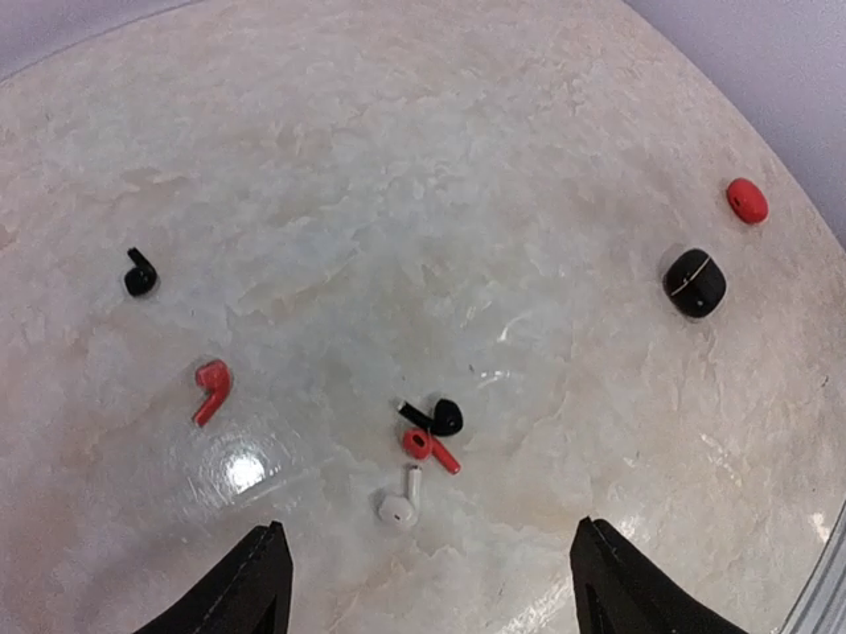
### In the camera's view, should the gripper head right or left to get from the white earbud at pixel (398,509) to the red earbud at pixel (213,377)?
A) left
B) right
A

### Which word, left or right, makes 'the red earbud at pixel (213,377) is not to the ___ of the gripper' false from the camera's view?
A) right
B) left
B

### If you had to nudge the black earbud at pixel (142,278) out of the gripper's reach, which direction, right or left, in the camera frame would you nudge it?
A) right
B) left
B

